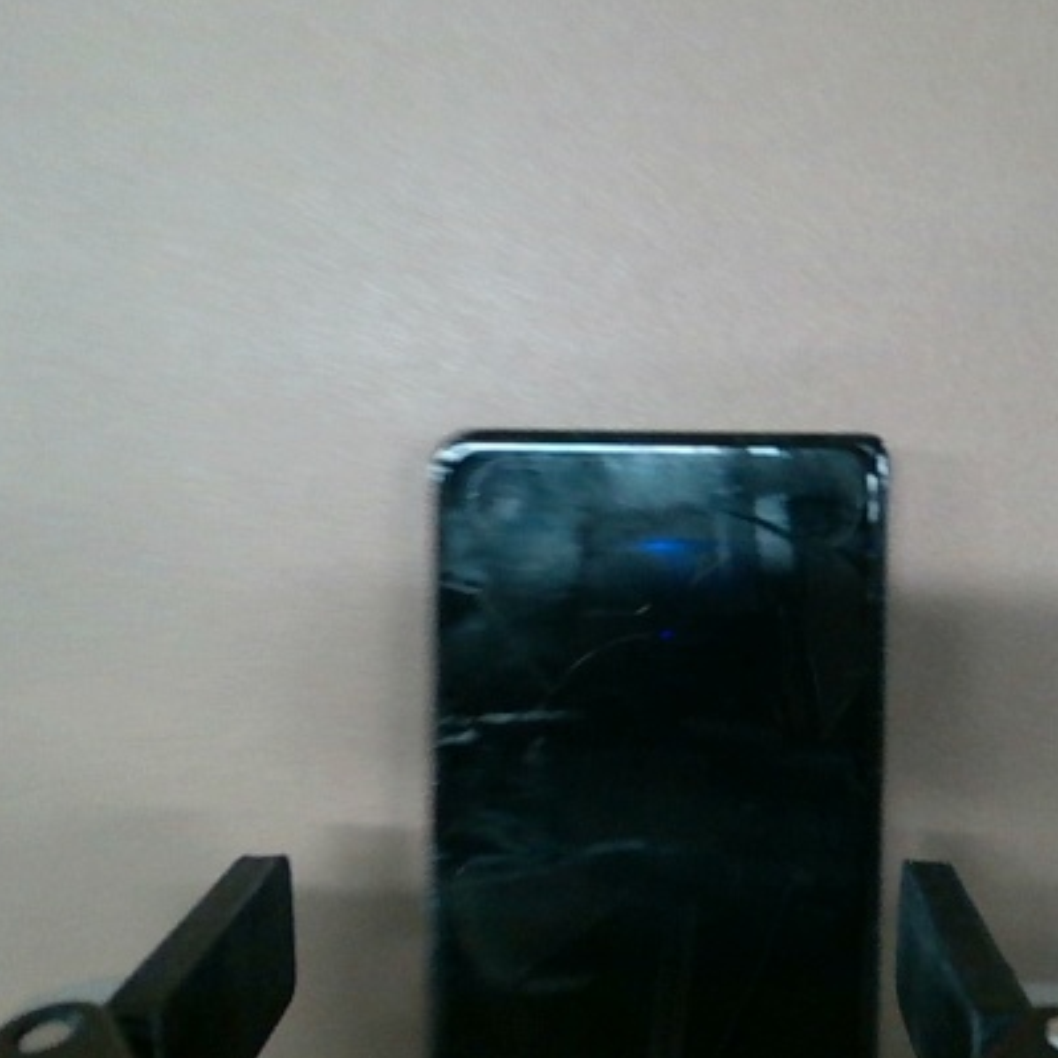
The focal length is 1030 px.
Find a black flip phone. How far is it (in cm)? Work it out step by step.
Location: (664, 600)
Edges: (436, 775), (881, 775)
Size in pixels = 881 - 436 = 445 px
Actual size ≈ 6.5 cm
Distance = focal length * actual size / size in pixels = 1030 * 6.5 / 445 = 15.0 cm
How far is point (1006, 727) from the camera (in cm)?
17.2
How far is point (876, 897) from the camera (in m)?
0.151
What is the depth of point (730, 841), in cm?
15.0
